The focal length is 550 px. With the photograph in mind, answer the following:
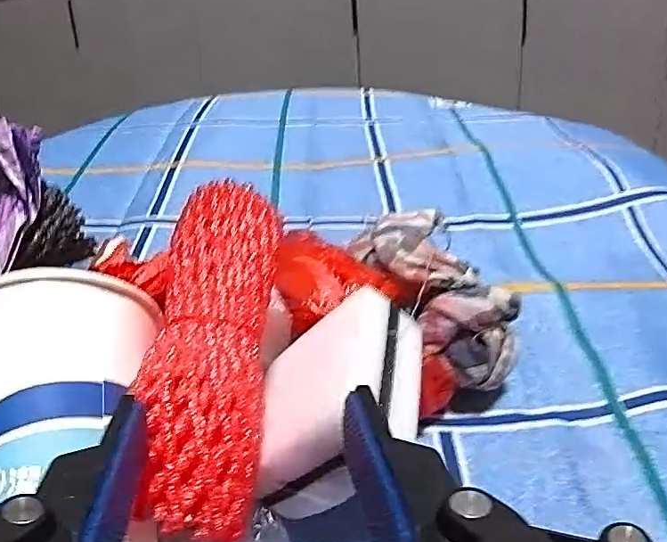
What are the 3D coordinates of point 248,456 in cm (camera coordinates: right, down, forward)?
(-2.0, 4.6, 12.9)

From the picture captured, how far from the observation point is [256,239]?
6.63 inches

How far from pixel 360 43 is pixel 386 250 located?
1.22 metres

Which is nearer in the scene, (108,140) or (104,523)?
(104,523)

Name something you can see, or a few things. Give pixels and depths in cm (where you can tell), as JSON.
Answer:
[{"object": "red net", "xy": [215, 360]}, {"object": "crumpled patterned wrapper", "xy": [451, 289], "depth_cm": 20.8}, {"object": "white box", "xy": [340, 387]}]

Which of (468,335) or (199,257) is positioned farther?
(468,335)

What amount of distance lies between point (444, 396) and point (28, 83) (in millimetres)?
1776

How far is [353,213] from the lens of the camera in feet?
1.13

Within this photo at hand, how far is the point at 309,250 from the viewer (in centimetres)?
22.8

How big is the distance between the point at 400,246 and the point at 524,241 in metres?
0.12

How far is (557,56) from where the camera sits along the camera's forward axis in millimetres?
1243

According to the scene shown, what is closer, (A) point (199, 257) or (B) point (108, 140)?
(A) point (199, 257)

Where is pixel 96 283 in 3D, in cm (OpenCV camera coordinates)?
(-6.7, 0.4, 14.7)

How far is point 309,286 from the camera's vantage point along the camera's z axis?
21.1cm

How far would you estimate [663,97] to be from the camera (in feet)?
4.05

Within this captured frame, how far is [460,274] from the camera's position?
0.21 m

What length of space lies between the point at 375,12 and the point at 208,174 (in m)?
1.07

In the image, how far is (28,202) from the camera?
22.2 cm
